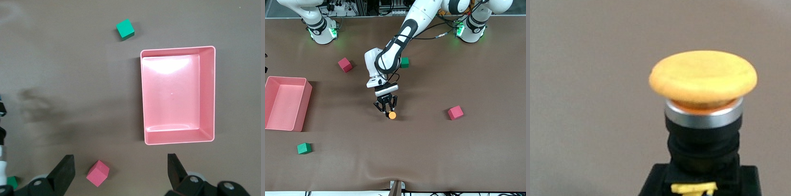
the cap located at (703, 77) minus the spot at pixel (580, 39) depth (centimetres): -22
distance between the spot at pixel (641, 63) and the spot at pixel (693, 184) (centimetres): 21
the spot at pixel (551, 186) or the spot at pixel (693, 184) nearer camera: spot at pixel (693, 184)
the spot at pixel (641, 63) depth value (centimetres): 34
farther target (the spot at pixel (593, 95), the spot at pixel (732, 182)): spot at pixel (593, 95)
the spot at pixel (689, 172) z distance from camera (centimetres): 14
